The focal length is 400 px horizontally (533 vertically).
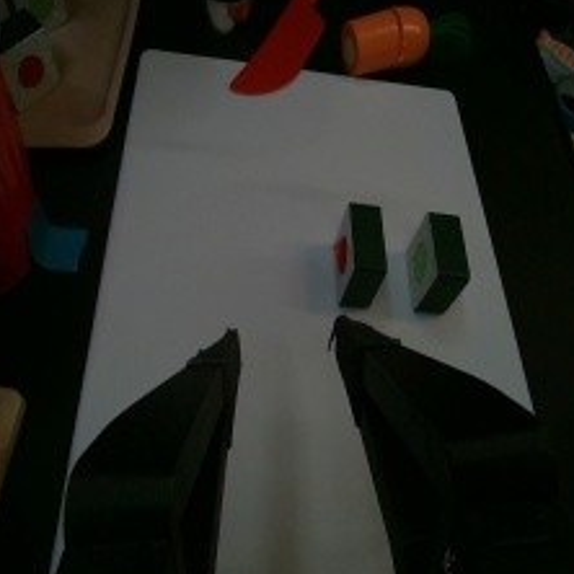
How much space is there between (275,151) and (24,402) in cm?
19.1

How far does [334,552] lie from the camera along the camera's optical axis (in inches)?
7.80

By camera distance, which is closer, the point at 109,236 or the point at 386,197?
the point at 109,236

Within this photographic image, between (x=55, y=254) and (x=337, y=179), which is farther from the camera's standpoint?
(x=337, y=179)

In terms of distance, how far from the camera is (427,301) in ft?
0.796

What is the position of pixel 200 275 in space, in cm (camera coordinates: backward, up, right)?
(-24.1, 0.5, -5.3)

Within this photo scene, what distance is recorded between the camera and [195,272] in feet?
0.792

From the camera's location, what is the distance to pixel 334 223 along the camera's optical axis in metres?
0.270

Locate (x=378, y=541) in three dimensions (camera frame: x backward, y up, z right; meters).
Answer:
(-0.203, -0.097, 0.047)

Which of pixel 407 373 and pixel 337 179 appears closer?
pixel 407 373

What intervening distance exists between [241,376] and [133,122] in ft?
0.520

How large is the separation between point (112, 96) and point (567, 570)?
30.1 centimetres

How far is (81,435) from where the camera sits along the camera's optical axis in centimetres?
20.0

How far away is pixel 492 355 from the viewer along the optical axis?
0.251 m

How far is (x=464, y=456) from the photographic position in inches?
2.84

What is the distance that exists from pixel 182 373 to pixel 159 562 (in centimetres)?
4.4

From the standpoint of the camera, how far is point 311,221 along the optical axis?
0.877 ft

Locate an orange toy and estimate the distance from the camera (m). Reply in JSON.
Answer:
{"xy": [389, 40], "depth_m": 0.313}
